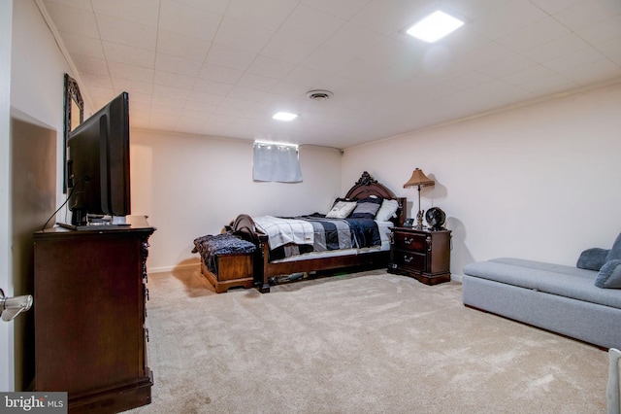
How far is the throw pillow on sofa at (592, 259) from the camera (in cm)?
287.3
